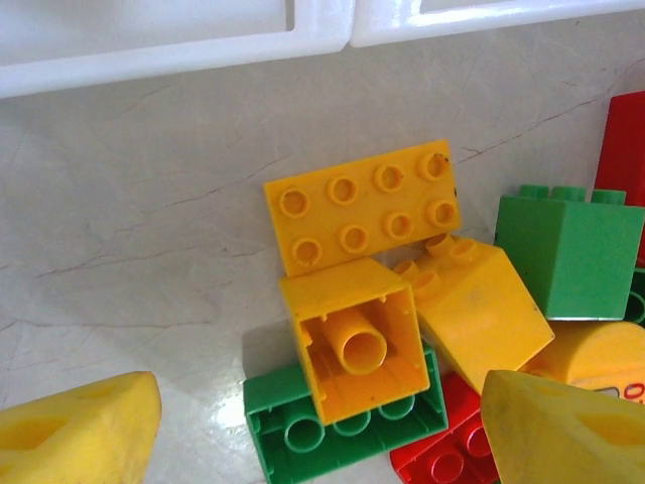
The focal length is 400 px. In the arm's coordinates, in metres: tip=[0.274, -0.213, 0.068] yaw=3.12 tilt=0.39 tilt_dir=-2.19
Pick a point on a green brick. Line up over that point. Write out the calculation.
Green brick: pixel (292, 439)
Going straight down, the gripper lands at: (310, 373)
Error right in the image ≈ -0.001 m
Error up in the image ≈ -0.032 m
Image right, in the arm's axes = (cos(yaw), sin(yaw)) = (cos(3.12), sin(3.12)) = (-1.000, 0.022)
Image up, in the arm's axes = (-sin(yaw), cos(yaw)) = (-0.022, -1.000)
Move = error right × image right + error up × image up = -0.001 × (-1.000, 0.022) + (-0.032) × (-0.022, -1.000) = (0.002, 0.032) m
Goal = tip + move = (0.274, -0.213) + (0.002, 0.032) = (0.276, -0.181) m
Length of the move = √(0.002² + 0.032²) = 0.032 m
Lined up to begin with (within 0.02 m)? 0.032 ≥ 0.02, so no
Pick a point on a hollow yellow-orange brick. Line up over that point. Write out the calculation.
Hollow yellow-orange brick: pixel (354, 337)
Going straight down, the gripper lands at: (310, 373)
Error right in the image ≈ 0.013 m
Error up in the image ≈ 0.008 m
Image right, in the arm's axes = (cos(yaw), sin(yaw)) = (cos(3.12), sin(3.12)) = (-1.000, 0.022)
Image up, in the arm's axes = (-sin(yaw), cos(yaw)) = (-0.022, -1.000)
Move = error right × image right + error up × image up = 0.013 × (-1.000, 0.022) + 0.008 × (-0.022, -1.000) = (-0.013, -0.008) m
Goal = tip + move = (0.274, -0.213) + (-0.013, -0.008) = (0.261, -0.221) m
Length of the move = √((-0.013)² + (-0.008)²) = 0.015 m
Lined up to begin with (within 0.02 m)? 0.015 < 0.02, so yes
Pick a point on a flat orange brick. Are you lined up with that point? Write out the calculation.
Flat orange brick: pixel (363, 207)
Going straight down, the gripper lands at: (310, 373)
Error right in the image ≈ 0.024 m
Error up in the image ≈ 0.043 m
Image right, in the arm's axes = (cos(yaw), sin(yaw)) = (cos(3.12), sin(3.12)) = (-1.000, 0.022)
Image up, in the arm's axes = (-sin(yaw), cos(yaw)) = (-0.022, -1.000)
Move = error right × image right + error up × image up = 0.024 × (-1.000, 0.022) + 0.043 × (-0.022, -1.000) = (-0.025, -0.042) m
Goal = tip + move = (0.274, -0.213) + (-0.025, -0.042) = (0.249, -0.255) m
Length of the move = √((-0.025)² + (-0.042)²) = 0.049 m
Lined up (within 0.02 m)? 0.049 ≥ 0.02, so no
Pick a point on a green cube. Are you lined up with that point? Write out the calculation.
Green cube: pixel (569, 253)
Going straight down, the gripper lands at: (310, 373)
Error right in the image ≈ 0.086 m
Error up in the image ≈ 0.027 m
Image right, in the arm's axes = (cos(yaw), sin(yaw)) = (cos(3.12), sin(3.12)) = (-1.000, 0.022)
Image up, in the arm's axes = (-sin(yaw), cos(yaw)) = (-0.022, -1.000)
Move = error right × image right + error up × image up = 0.086 × (-1.000, 0.022) + 0.027 × (-0.022, -1.000) = (-0.087, -0.025) m
Goal = tip + move = (0.274, -0.213) + (-0.087, -0.025) = (0.187, -0.238) m
Length of the move = √((-0.087)² + (-0.025)²) = 0.091 m
Lined up (within 0.02 m)? 0.091 ≥ 0.02, so no
